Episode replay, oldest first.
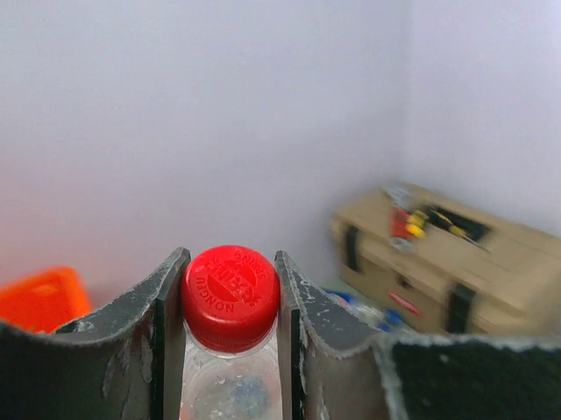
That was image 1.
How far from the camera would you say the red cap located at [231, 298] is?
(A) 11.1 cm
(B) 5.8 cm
A
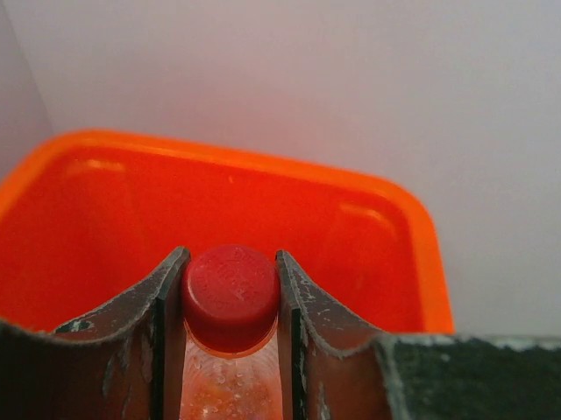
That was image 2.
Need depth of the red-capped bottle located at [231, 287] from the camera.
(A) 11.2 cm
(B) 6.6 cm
A
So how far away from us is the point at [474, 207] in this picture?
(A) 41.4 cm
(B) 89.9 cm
A
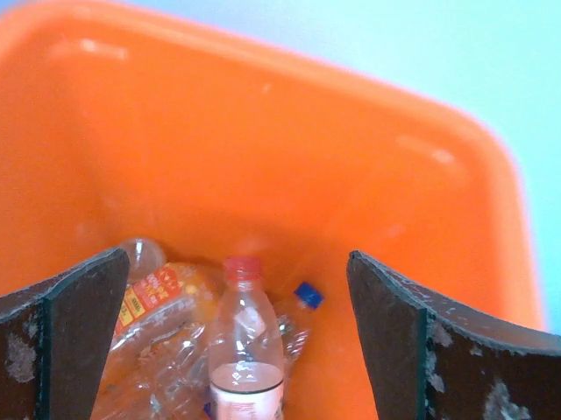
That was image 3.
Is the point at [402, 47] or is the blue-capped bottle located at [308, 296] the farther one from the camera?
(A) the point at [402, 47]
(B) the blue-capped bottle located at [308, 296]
B
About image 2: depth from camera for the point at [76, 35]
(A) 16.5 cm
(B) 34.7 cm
B
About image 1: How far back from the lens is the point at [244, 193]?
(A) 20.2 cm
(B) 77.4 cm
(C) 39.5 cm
B
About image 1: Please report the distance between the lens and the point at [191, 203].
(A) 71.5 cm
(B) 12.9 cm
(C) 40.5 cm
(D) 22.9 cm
A
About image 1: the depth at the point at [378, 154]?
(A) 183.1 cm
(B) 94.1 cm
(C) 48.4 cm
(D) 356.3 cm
B
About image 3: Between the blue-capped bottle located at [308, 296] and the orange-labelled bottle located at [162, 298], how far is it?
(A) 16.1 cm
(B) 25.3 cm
A
